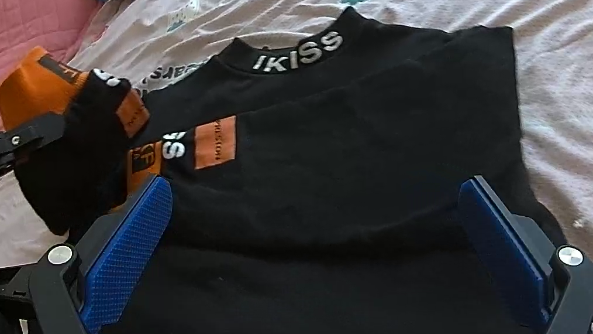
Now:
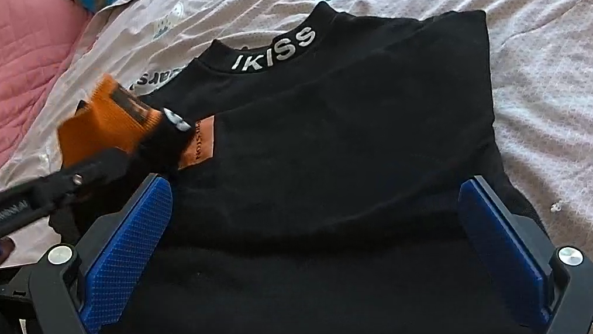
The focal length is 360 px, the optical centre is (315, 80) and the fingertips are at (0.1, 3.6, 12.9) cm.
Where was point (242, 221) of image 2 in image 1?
[268, 225]
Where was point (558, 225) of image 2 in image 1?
[579, 239]
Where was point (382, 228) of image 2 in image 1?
[414, 238]
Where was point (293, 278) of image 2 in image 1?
[322, 284]
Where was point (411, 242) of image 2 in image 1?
[441, 253]
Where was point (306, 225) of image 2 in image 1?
[336, 233]
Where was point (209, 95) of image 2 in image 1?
[229, 94]
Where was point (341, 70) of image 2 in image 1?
[370, 77]
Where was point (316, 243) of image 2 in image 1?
[346, 251]
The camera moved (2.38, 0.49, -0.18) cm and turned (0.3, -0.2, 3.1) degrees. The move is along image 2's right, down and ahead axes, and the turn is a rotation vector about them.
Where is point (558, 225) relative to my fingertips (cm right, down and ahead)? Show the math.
Same point in image 1: (579, 239)
Lens distortion: too large to triangulate
Depth ~ 13.9 cm
Right of the camera ~ 12.2 cm
Down from the camera ~ 7.2 cm
From the fingertips = (right, down, depth) - fingertips = (12.2, 7.2, 13.9) - (0.1, 3.6, 12.9) = (12.1, 3.6, 1.0) cm
Between the fingers? no
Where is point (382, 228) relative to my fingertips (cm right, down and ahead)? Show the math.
Same point in image 1: (414, 238)
Lens distortion: too large to triangulate
Depth ~ 18.7 cm
Right of the camera ~ 3.8 cm
Down from the camera ~ 8.3 cm
From the fingertips = (right, down, depth) - fingertips = (3.8, 8.3, 18.7) - (0.1, 3.6, 12.9) = (3.7, 4.7, 5.8) cm
Between the fingers? no
